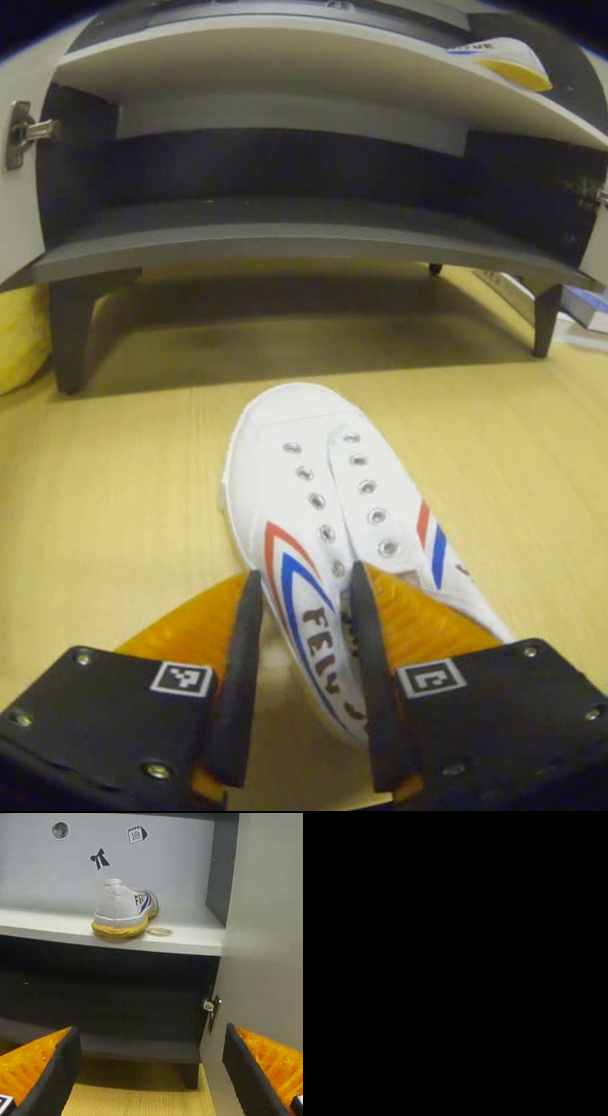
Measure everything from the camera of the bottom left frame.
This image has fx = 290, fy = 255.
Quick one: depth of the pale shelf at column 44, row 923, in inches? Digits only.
14.6
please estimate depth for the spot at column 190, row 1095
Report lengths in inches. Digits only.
17.8
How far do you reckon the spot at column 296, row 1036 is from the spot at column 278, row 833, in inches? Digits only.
6.8
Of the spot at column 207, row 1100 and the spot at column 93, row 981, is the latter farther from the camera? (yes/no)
yes
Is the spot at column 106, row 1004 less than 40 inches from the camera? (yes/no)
yes
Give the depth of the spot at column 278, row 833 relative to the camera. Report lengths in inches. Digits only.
7.3
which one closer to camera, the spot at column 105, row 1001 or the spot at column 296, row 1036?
spot at column 296, row 1036
